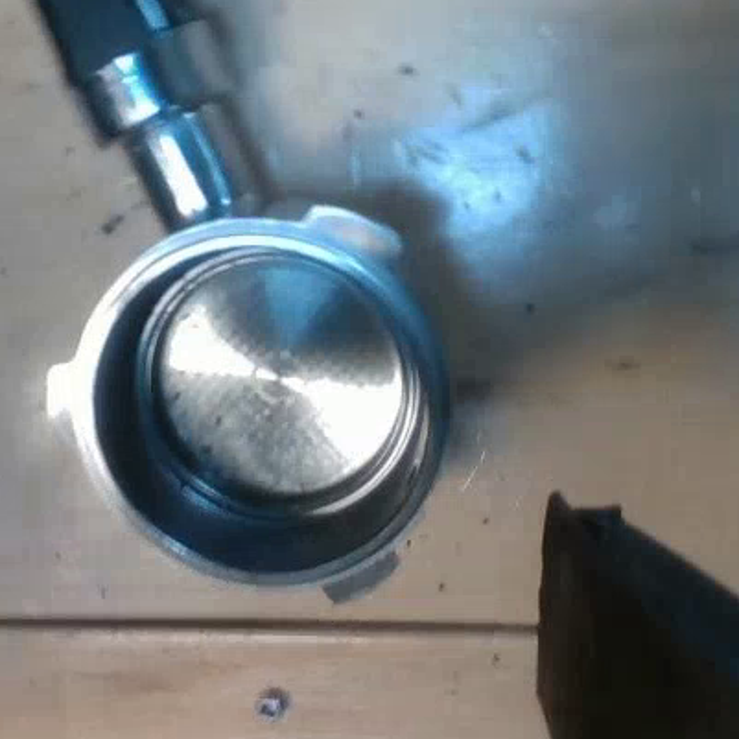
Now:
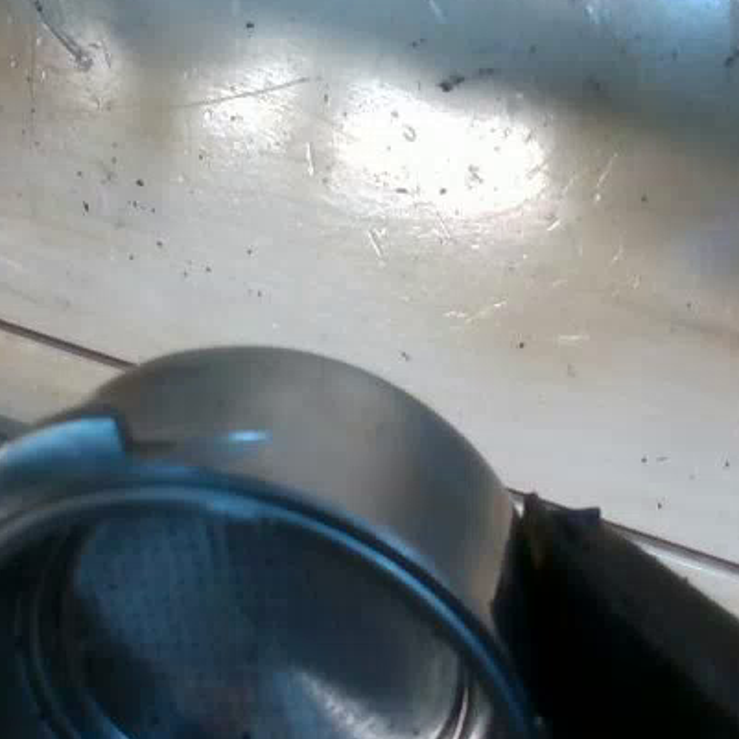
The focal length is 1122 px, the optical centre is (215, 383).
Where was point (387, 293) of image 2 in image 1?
hidden
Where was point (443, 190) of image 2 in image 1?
hidden
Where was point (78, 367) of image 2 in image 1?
out of view
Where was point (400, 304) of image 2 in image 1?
hidden
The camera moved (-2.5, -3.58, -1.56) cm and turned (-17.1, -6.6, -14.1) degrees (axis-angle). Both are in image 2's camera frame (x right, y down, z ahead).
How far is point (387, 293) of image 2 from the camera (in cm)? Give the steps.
In image 1: hidden, so can't triangulate
Estimated depth: about 23.3 cm
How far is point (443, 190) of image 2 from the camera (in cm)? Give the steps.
In image 1: hidden, so can't triangulate
Estimated depth: about 21.9 cm
